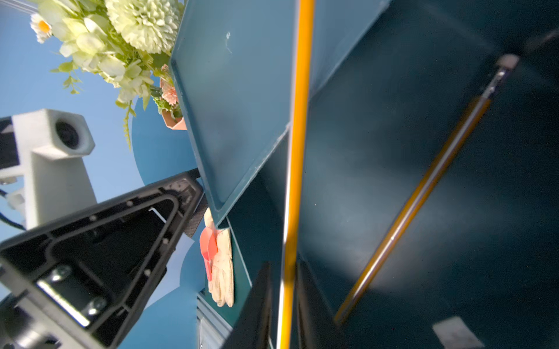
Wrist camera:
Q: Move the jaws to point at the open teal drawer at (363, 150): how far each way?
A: Move 2.2 inches right and 1.4 inches up to align with the open teal drawer at (363, 150).
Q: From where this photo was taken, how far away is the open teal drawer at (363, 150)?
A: It's 5.6 inches away.
